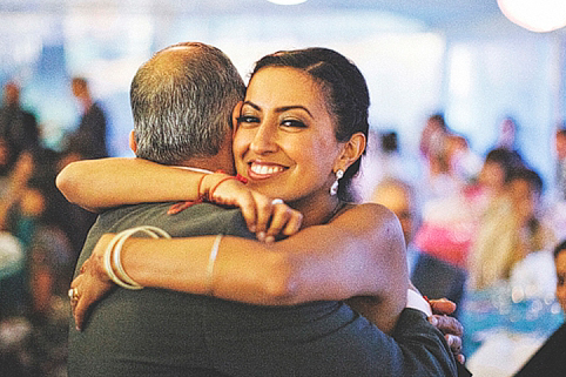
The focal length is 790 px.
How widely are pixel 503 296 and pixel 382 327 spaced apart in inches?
122

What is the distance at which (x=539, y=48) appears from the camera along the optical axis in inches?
325

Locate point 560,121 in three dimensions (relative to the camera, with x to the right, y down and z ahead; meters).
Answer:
(2.87, -0.69, 8.17)

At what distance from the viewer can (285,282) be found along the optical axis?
1.17 meters

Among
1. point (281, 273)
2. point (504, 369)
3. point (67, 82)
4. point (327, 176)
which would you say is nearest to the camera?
point (281, 273)

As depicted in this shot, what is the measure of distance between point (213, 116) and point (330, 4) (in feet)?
22.0

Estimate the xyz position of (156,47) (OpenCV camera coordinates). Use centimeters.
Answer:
(-120, -134, 751)

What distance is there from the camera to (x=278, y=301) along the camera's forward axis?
1.18m

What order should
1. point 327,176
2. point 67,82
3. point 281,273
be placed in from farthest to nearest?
1. point 67,82
2. point 327,176
3. point 281,273

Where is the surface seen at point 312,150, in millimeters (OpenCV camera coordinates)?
(62, -78, 1643)

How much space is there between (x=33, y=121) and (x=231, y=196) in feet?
18.0

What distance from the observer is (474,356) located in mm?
3873

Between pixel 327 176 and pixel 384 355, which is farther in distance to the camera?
pixel 327 176

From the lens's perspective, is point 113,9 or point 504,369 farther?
point 113,9

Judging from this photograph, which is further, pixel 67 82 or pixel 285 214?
pixel 67 82

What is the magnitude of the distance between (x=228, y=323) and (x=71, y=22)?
267 inches

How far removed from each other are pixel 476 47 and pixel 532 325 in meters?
5.00

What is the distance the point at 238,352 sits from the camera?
48.3 inches

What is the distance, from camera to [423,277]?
13.1 ft

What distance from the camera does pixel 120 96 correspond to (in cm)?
737

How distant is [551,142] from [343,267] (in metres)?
7.40

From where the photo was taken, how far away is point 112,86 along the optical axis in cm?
737

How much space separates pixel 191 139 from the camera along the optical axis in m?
1.47
